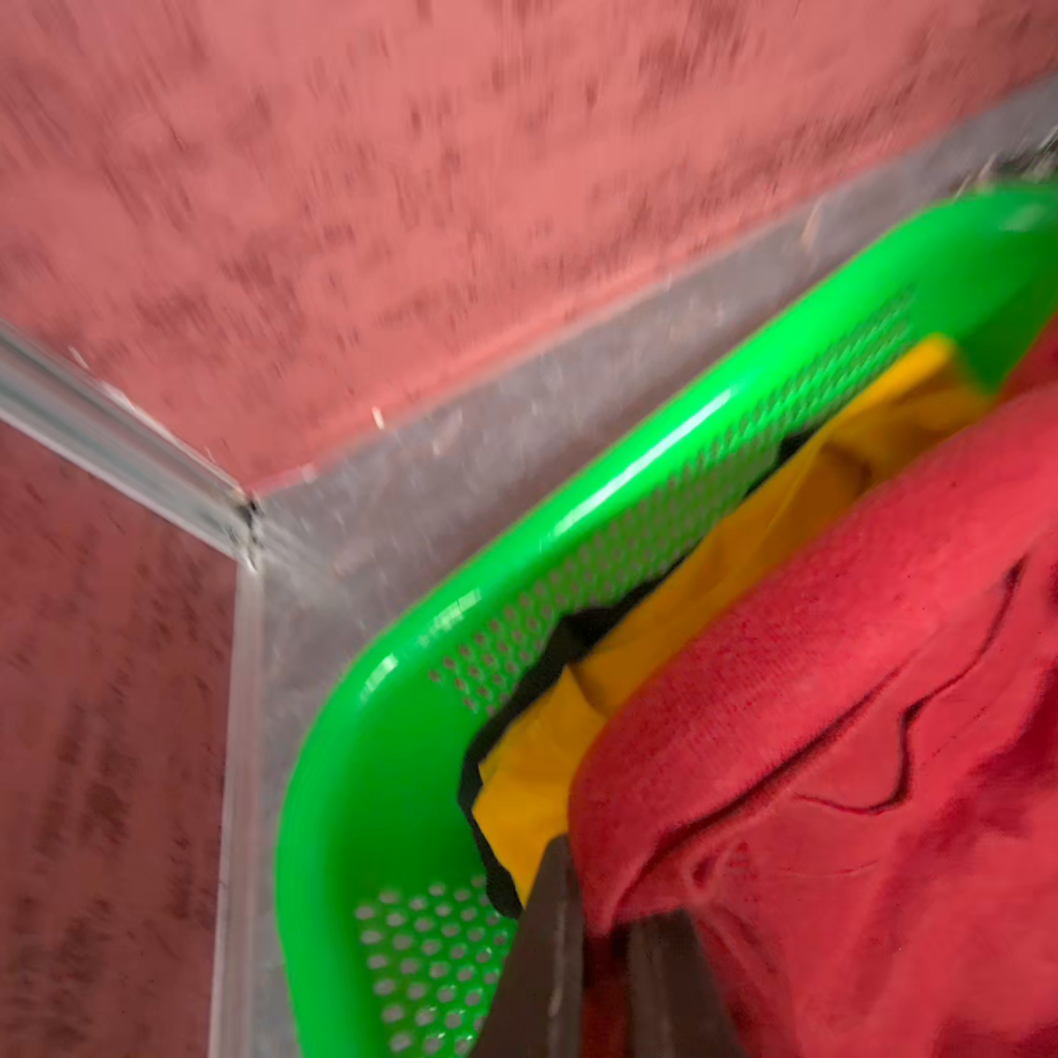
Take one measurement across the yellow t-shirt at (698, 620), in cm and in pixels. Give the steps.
Actual size ≈ 27.2 cm
Opposite edges: (489, 843), (955, 349)
Size in pixels = √((955 − 489)² + (843 − 349)²) = 679 px
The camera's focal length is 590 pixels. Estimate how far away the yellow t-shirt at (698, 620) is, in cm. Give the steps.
Depth = focal length × actual size ÷ size in pixels = 590 × 27.2 ÷ 679 = 23.6 cm
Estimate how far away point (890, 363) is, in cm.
26.4
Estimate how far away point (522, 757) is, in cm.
23.9
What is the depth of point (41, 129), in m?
0.292
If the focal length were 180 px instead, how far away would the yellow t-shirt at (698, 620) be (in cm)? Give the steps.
Depth = focal length × actual size ÷ size in pixels = 180 × 27.2 ÷ 679 = 7.2 cm
